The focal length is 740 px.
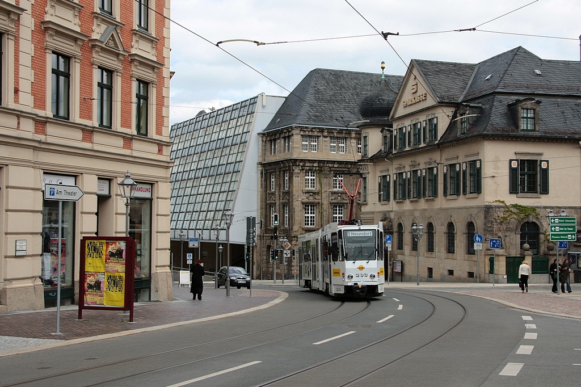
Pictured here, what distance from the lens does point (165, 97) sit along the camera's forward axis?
27.1 meters

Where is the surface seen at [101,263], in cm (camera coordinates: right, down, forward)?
(-473, 176, 1842)

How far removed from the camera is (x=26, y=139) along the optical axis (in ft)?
65.3

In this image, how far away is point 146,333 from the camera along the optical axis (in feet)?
54.7

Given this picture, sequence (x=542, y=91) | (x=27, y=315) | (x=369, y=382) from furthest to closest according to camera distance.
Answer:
(x=542, y=91) → (x=27, y=315) → (x=369, y=382)

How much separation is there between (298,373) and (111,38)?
637 inches

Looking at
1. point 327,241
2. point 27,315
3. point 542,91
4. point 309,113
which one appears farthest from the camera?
point 309,113

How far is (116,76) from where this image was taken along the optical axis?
80.2ft

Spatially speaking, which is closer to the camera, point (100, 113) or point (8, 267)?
point (8, 267)

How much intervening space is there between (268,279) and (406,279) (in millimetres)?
21869

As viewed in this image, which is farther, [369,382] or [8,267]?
[8,267]

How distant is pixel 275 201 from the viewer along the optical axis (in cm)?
7806

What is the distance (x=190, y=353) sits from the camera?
13.1 metres

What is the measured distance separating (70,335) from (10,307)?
4.46m

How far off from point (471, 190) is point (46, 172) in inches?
1278

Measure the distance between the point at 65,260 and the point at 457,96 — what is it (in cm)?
3666

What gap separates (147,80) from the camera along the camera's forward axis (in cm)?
2609

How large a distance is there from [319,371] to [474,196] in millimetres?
38051

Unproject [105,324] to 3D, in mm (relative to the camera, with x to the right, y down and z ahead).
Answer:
(-4459, 3162, 17703)

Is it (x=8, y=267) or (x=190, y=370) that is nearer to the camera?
(x=190, y=370)

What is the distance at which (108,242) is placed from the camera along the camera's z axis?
722 inches

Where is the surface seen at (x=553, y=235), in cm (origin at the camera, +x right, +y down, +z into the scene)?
(1210, 192, 3384)

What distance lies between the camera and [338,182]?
7694 centimetres
